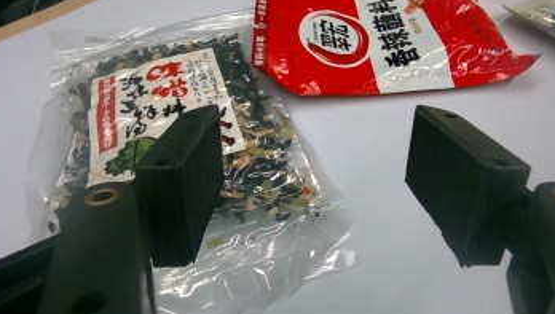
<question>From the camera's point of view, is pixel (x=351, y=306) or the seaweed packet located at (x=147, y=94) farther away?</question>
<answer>That would be the seaweed packet located at (x=147, y=94).</answer>
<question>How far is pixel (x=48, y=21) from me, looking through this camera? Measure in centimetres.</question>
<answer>I'd say 38.5cm.</answer>
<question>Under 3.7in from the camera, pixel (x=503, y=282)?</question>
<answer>No.</answer>
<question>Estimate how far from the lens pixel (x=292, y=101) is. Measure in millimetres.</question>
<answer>That's 273mm.</answer>
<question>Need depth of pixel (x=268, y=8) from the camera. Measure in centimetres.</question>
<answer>It's about 31.9cm away.</answer>
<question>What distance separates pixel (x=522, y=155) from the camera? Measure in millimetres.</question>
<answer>Roughly 223mm from the viewpoint.</answer>
